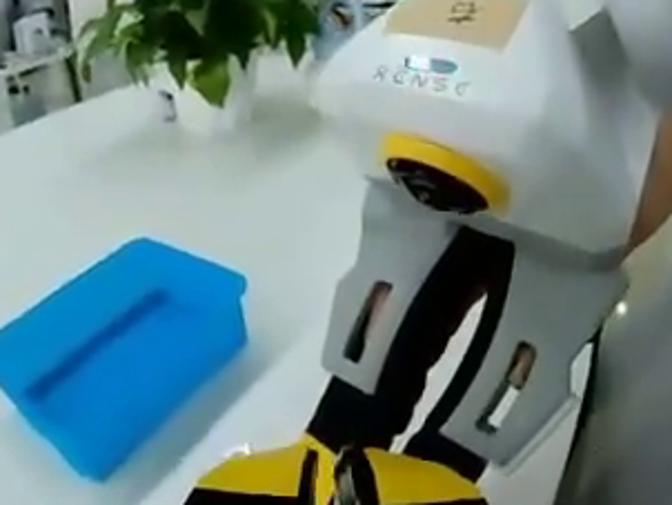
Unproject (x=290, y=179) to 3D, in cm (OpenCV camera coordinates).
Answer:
(-5.6, -8.9, 56.8)

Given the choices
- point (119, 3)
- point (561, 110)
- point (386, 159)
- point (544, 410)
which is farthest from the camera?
point (119, 3)

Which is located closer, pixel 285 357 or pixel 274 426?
pixel 274 426

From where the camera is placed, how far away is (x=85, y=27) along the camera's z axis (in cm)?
61.0

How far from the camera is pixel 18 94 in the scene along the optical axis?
113.26 inches

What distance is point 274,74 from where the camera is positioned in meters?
1.075

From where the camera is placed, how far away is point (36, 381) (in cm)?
28.2

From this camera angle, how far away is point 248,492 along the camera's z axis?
8.3cm

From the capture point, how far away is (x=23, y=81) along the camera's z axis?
9.435 feet

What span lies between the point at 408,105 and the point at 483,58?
0.051ft

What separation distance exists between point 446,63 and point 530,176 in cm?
2.4

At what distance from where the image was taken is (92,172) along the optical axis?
0.617 meters

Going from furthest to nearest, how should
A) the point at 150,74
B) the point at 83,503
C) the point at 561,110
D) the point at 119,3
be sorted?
1. the point at 150,74
2. the point at 119,3
3. the point at 83,503
4. the point at 561,110

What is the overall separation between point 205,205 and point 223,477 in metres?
0.455

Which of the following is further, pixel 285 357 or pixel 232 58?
pixel 232 58

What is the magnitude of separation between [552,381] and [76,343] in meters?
0.326

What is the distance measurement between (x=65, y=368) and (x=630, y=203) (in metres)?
0.351

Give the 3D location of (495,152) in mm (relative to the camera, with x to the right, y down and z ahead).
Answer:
(26, -16, 72)

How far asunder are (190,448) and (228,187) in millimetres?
354

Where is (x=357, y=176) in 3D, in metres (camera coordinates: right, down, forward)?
(0.026, -0.091, 0.566)

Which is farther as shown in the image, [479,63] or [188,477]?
[188,477]

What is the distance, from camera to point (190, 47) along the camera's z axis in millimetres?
595

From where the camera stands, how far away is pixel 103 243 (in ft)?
1.492
